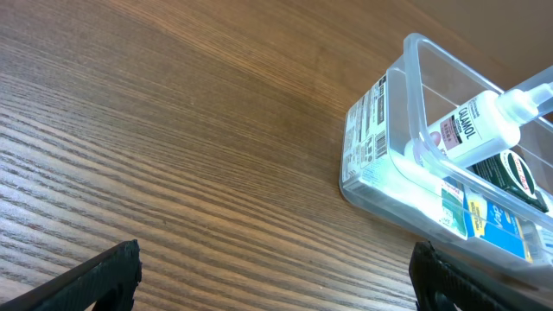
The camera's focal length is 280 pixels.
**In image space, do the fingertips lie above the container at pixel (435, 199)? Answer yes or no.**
No

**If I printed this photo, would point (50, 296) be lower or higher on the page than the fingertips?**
Lower

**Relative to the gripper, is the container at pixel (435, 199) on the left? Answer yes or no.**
No

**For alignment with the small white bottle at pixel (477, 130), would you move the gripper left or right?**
Right

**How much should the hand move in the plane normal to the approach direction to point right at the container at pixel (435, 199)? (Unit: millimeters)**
Right 137 mm, down 68 mm

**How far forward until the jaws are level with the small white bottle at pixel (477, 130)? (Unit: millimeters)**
Approx. 147 mm

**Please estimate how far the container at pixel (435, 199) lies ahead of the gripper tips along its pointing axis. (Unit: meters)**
Approx. 0.130 m

